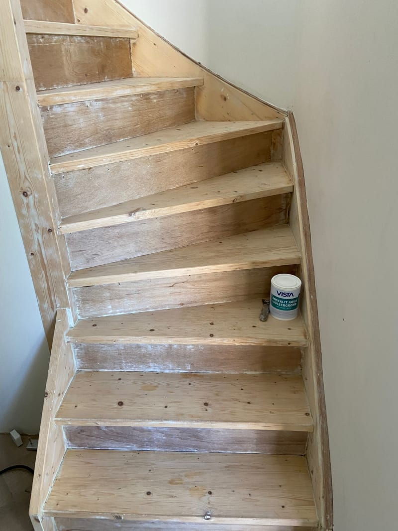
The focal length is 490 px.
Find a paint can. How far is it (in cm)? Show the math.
Position in the image: (284, 296)
Endpoints: (283, 320), (286, 274)
Apparent span = sqrt((286 - 283)^2 + (320 - 274)^2) = 46 px
Actual span: about 15.8 cm
Depth = focal length * actual span / apparent span = 490 * 15.8 / 46 = 168.3 cm
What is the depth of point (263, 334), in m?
1.65
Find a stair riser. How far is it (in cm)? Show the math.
Position in the image: (184, 441)
Endpoints: (65, 436), (305, 443)
Apparent span = sqrt((305 - 65)^2 + (443 - 436)^2) = 240 px
Actual span: about 79.4 cm
Depth = focal length * actual span / apparent span = 490 * 79.4 / 240 = 162.1 cm
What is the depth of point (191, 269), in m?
1.71
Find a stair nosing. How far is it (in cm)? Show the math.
Position in the image: (156, 149)
Endpoints: (49, 166), (282, 121)
Apparent span = sqrt((282 - 49)^2 + (166 - 121)^2) = 237 px
Actual span: about 83.3 cm
Depth = focal length * actual span / apparent span = 490 * 83.3 / 237 = 172.2 cm
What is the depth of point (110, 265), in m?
1.77
